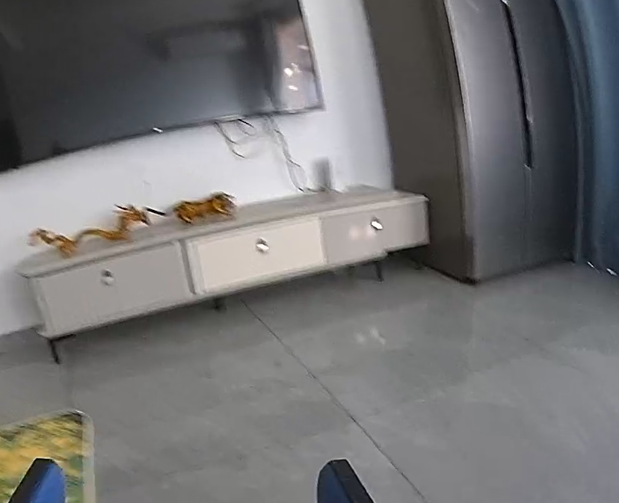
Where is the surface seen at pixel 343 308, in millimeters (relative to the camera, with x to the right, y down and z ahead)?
(144, 232, 1923)

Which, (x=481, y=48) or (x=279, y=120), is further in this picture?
(x=279, y=120)

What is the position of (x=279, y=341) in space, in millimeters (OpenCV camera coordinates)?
(-110, 331, 1670)

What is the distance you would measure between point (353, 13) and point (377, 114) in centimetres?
55.6

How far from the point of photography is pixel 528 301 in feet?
6.106

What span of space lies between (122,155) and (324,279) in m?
1.105

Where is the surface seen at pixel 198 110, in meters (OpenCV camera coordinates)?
(-0.447, -0.625, 1.911)

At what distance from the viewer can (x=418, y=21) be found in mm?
1894

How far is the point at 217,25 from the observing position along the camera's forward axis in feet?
6.107

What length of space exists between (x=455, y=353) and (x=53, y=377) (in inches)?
57.93

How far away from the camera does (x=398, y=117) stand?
2.265 metres

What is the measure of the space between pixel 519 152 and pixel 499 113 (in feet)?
0.712

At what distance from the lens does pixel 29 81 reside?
1.559 meters

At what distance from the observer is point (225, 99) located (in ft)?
6.394

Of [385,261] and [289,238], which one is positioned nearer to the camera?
[289,238]

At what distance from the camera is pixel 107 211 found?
1854 millimetres

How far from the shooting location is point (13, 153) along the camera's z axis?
1.589 m

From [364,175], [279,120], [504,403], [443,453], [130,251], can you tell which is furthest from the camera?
[364,175]

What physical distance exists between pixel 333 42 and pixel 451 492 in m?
2.031

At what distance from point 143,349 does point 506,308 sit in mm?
1500

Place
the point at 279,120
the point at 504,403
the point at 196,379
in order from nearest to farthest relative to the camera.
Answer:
the point at 504,403, the point at 196,379, the point at 279,120

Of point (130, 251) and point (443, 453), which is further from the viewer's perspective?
point (130, 251)

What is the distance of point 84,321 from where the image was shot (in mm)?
1625
